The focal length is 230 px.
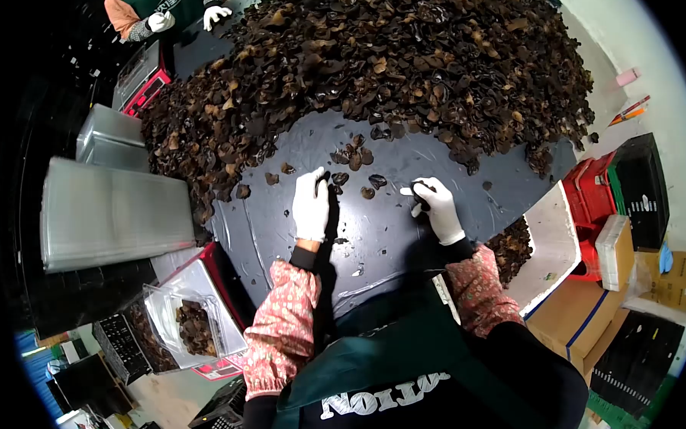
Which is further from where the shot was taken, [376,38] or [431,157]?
[431,157]

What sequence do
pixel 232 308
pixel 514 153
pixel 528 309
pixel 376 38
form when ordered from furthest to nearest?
pixel 528 309 → pixel 514 153 → pixel 232 308 → pixel 376 38

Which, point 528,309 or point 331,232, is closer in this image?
point 331,232

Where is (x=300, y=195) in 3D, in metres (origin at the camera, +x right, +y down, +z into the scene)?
(-0.080, -0.035, 0.429)

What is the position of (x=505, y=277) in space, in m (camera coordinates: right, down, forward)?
(0.668, 0.257, 0.766)

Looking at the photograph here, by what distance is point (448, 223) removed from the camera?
40.2 centimetres

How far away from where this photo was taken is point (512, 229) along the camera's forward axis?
0.832 metres

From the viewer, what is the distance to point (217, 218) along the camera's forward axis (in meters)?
0.529

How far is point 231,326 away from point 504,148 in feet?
2.474

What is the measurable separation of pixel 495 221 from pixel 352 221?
1.129 feet

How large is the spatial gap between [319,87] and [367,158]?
0.193 metres

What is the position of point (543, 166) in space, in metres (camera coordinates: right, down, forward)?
(0.526, -0.133, 0.438)

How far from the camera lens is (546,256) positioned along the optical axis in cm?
78.7

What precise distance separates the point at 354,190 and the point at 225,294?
1.184 feet

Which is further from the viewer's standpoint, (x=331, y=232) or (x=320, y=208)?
(x=331, y=232)

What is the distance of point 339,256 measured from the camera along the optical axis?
49.8 centimetres

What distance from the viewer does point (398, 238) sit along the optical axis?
48.9 centimetres

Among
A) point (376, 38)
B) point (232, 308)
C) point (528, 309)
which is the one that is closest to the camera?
point (376, 38)

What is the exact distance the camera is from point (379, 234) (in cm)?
49.3

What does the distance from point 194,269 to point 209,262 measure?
0.135 ft

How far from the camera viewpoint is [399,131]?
0.492 m

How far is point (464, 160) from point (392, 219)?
0.694 feet

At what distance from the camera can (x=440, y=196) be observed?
413 millimetres
